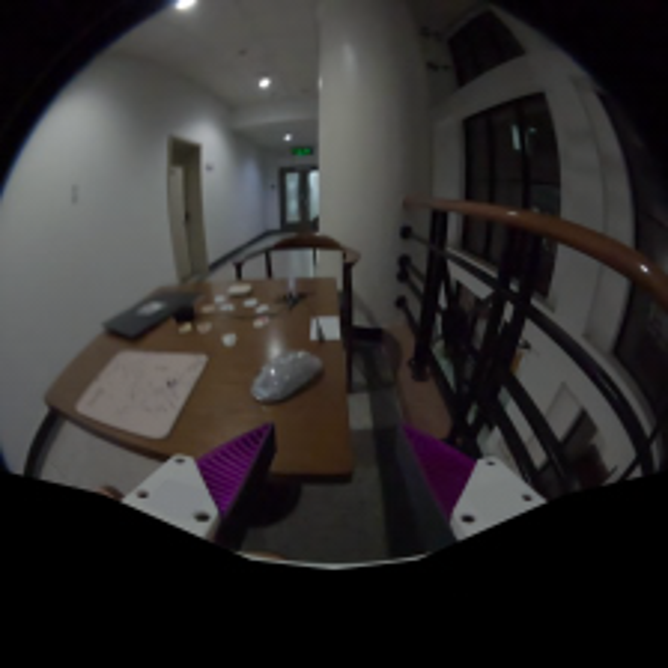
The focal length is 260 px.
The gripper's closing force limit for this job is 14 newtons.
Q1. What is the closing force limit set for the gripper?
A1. The closing force limit is 14 newtons.

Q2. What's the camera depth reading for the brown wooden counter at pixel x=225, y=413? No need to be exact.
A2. ~1 foot

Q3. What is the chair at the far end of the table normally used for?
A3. It is normally used for sitting on.

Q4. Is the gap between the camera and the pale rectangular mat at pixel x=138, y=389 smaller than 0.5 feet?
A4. no

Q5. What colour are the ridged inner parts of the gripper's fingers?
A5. Purple

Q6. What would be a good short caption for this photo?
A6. Gripper approaching a cluttered table in a dim hallway

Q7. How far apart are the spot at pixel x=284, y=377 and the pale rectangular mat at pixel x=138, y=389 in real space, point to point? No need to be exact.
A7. ~1 foot

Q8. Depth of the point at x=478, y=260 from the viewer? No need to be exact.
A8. ~16 feet

